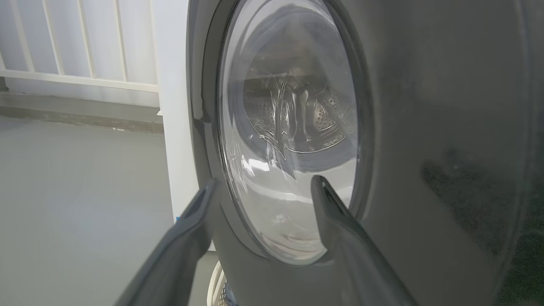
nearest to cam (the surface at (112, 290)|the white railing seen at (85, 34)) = the surface at (112, 290)
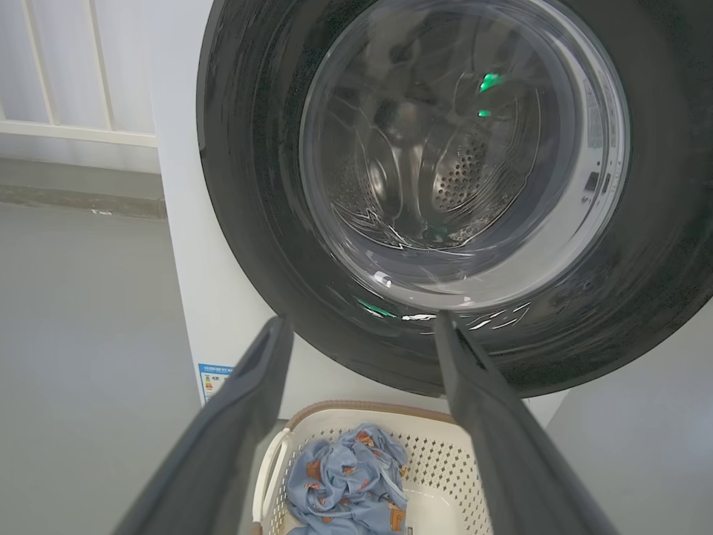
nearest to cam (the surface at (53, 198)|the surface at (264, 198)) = the surface at (264, 198)
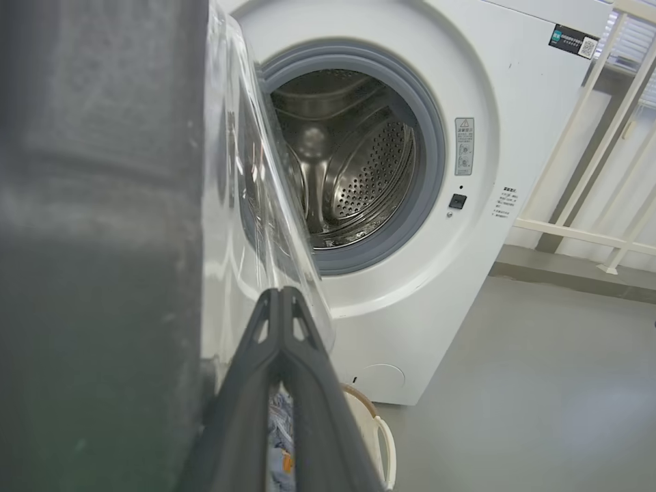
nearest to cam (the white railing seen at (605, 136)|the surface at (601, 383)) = the surface at (601, 383)
